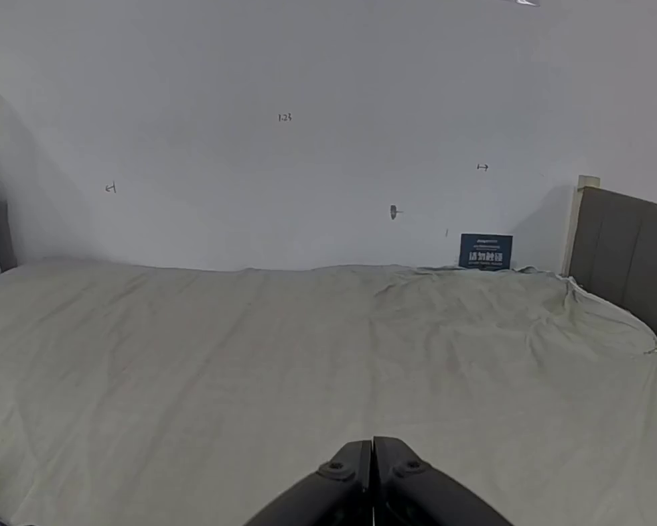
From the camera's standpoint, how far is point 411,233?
1178 millimetres

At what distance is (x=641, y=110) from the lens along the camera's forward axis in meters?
0.960

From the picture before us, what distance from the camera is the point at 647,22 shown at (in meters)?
0.851

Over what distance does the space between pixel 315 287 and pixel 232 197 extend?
42.9 cm

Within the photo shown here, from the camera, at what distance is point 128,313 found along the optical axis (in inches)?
33.66

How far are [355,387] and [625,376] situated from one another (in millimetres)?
484

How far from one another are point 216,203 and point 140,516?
3.256 feet

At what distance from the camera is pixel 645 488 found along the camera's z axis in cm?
30.3

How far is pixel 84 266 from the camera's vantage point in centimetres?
119.9

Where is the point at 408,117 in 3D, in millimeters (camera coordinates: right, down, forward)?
(232, -440, 1076)

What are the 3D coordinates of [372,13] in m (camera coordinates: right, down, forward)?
(0.110, -0.753, 0.990)

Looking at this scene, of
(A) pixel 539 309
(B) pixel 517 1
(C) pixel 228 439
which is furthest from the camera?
(B) pixel 517 1

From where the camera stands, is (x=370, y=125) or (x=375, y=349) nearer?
(x=375, y=349)

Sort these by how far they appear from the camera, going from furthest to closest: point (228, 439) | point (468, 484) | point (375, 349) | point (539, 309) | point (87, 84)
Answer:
point (87, 84) > point (539, 309) > point (375, 349) > point (228, 439) > point (468, 484)

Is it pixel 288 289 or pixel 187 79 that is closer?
pixel 288 289

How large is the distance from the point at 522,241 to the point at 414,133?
19.89 inches

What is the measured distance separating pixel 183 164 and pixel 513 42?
111.7 cm

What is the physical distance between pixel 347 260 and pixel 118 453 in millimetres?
903

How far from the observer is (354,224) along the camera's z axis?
1187 mm

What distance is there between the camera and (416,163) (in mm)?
1114

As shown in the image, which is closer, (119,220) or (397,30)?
(397,30)

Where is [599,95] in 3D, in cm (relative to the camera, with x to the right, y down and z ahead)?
(88.1, -57.8, 97.3)

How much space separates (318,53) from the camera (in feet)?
3.423
